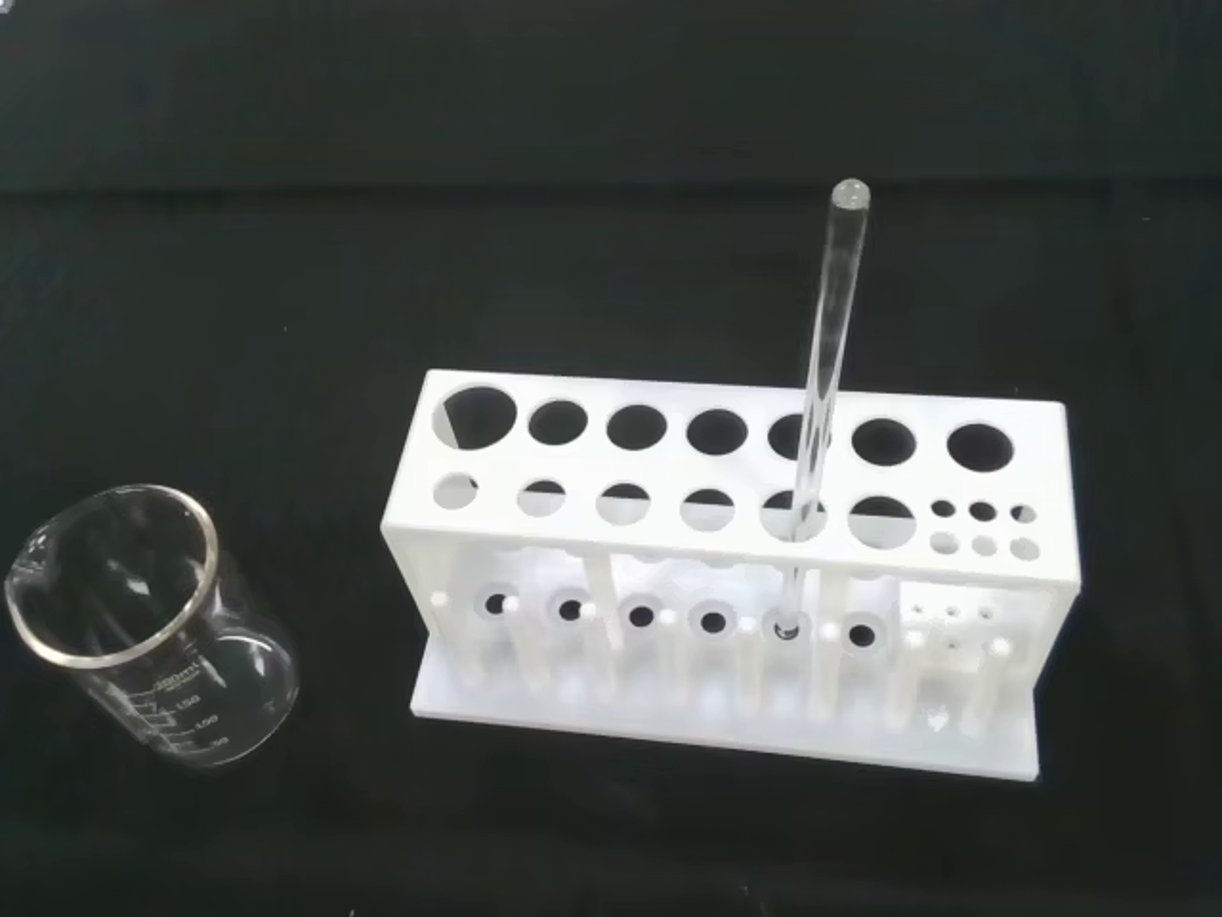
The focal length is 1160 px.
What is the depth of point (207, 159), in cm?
65.5
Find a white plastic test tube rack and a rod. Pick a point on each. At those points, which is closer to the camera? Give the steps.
White plastic test tube rack: pixel (583, 530), depth ≈ 38.7 cm
Rod: pixel (850, 195), depth ≈ 24.2 cm
Compare the depths: 24.2 < 38.7
Closer to the camera: rod
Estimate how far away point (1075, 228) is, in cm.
57.2
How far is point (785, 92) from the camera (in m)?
0.65
